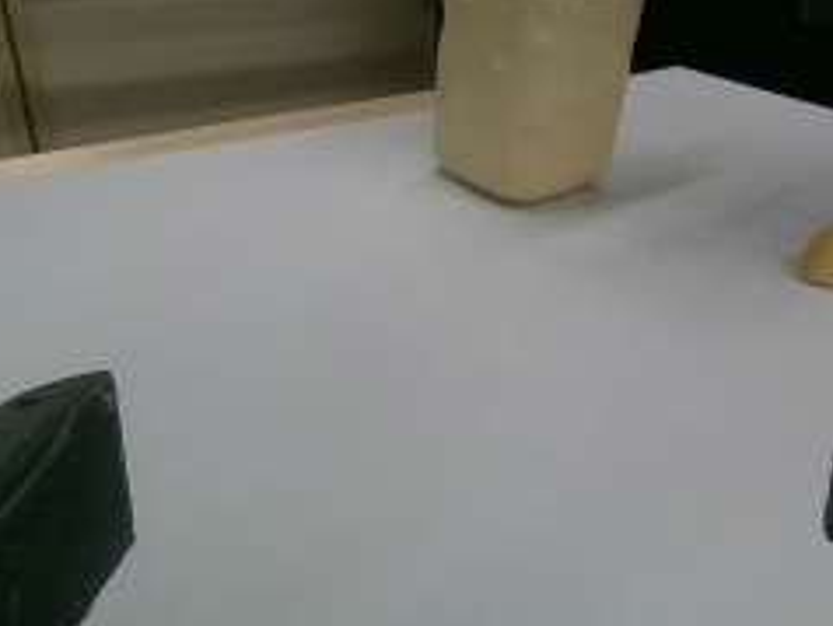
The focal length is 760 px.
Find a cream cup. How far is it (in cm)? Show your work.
Pixel: (533, 78)
Edge pixels: (439, 73), (624, 90)
Span in pixels = √((624 - 439)² + (90 - 73)²) = 186 px
Real span ≈ 9.6 cm
Depth = focal length × real span / span in pixels = 760 × 9.6 / 186 = 39.2 cm
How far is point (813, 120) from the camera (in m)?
0.578
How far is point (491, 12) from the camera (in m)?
0.361
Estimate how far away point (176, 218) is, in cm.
37.2
